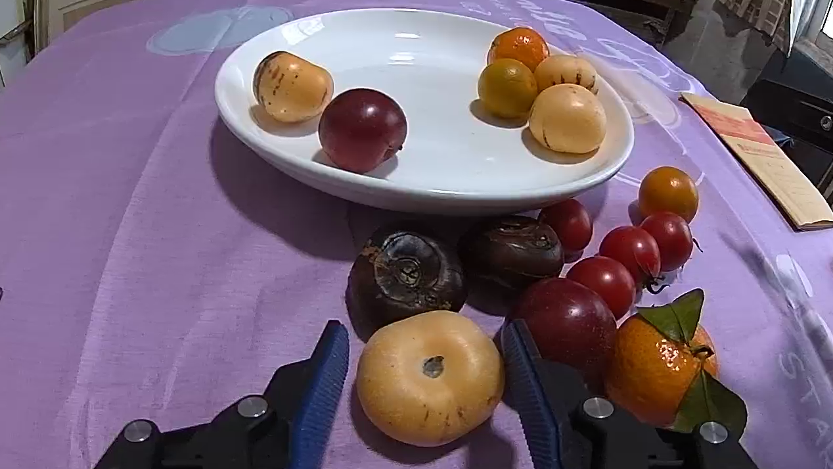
Between the orange notebook and the red plum, which has the larger pixel column number, counting from the image's left edge: the red plum or the orange notebook?
Answer: the orange notebook
Suppose the lens is sharp at the distance of the leafy mandarin at (661, 368). Is the orange notebook blurry from being behind the focus or in front of the focus?
Answer: behind the focus
A laser rangefinder at the camera fires one pulse that strikes both the leafy mandarin at (661, 368) and the red plum. Does the reflection off the leafy mandarin at (661, 368) come back earlier?
Answer: yes
To line the orange notebook up vertically with the red plum in the picture, must the orange notebook slide to the right?
Answer: no
With depth measured from the camera, does `depth(the red plum) < depth(the pale yellow fruit at (431, 376))` hold?
Answer: no
After a horizontal flip of the picture, which one should I tell a viewer is the rightmost, the pale yellow fruit at (431, 376) or the leafy mandarin at (661, 368)?
Answer: the pale yellow fruit
